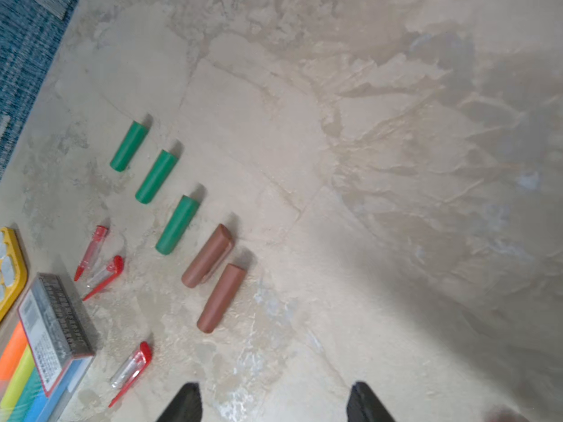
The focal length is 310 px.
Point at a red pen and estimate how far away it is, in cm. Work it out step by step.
Location: (100, 232)
Edges: (81, 276), (104, 226)
Size in pixels = sqrt((104 - 81)**2 + (276 - 226)**2) = 55 px
True size ~ 4.6 cm
Distance from the camera = focal length * true size / size in pixels = 310 * 4.6 / 55 = 25.9 cm
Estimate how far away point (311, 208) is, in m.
0.171
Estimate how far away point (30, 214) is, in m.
0.333
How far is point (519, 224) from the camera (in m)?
0.125
